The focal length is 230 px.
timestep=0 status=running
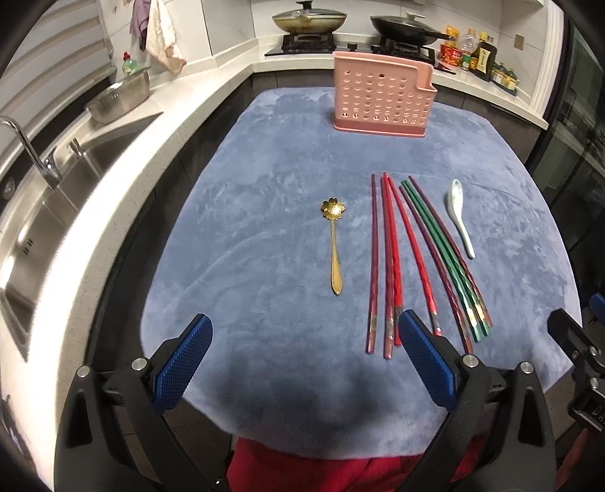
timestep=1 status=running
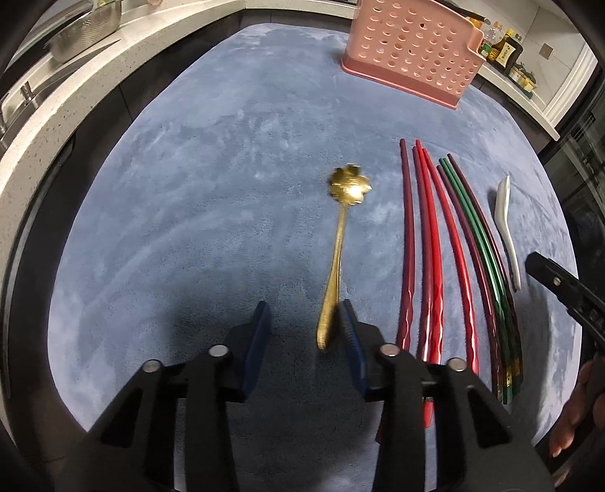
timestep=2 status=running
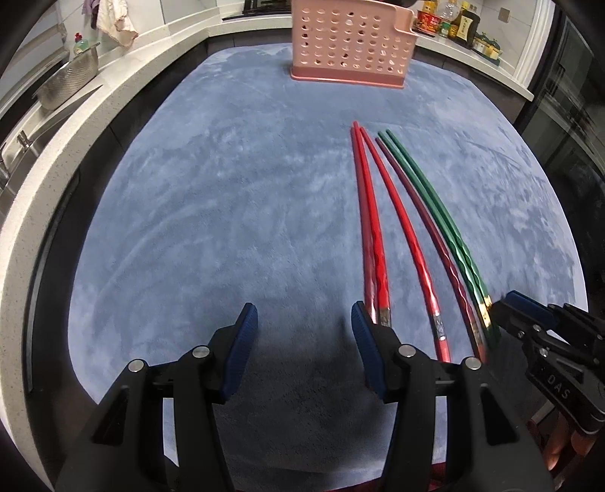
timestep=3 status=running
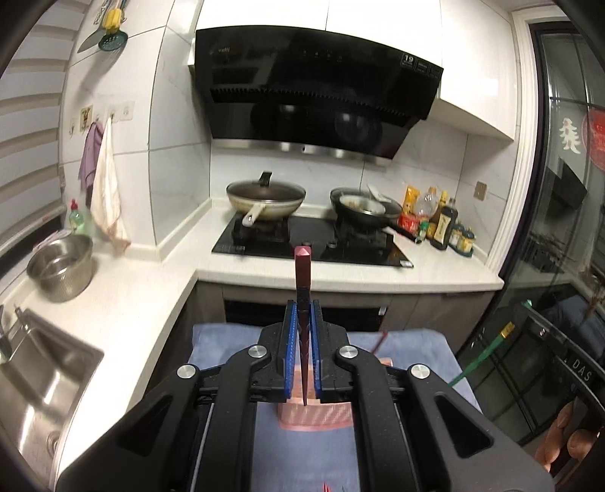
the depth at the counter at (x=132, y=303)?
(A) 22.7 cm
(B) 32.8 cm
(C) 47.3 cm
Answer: C
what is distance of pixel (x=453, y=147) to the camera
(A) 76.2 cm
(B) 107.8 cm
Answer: B
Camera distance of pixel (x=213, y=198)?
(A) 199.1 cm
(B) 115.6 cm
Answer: B
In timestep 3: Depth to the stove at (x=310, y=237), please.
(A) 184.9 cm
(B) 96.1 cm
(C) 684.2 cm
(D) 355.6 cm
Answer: B
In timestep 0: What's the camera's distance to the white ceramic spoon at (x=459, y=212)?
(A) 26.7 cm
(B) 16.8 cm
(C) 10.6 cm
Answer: A
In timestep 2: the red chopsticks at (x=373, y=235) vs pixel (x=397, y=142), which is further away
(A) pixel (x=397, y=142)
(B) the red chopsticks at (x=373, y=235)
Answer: A
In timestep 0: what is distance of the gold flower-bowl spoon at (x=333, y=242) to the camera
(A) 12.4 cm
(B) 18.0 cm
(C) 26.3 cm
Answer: C
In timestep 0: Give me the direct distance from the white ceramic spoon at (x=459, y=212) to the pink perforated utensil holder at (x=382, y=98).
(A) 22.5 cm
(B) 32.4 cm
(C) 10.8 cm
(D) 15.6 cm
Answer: A
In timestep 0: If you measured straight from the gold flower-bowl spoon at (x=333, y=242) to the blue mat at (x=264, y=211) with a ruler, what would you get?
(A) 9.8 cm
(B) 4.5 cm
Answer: A
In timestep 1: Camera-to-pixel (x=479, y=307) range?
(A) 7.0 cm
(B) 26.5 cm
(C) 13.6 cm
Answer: C
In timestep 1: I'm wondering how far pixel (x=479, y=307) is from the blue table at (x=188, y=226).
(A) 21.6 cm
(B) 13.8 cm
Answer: A
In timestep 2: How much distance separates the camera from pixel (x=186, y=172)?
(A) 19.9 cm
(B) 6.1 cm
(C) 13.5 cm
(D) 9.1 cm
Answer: A
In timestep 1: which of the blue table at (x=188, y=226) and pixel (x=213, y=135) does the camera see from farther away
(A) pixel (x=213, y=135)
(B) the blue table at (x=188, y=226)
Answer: A
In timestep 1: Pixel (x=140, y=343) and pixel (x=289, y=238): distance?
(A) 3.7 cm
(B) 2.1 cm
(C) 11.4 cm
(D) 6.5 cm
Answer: C
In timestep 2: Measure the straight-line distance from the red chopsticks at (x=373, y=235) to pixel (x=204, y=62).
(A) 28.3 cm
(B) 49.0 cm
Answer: B
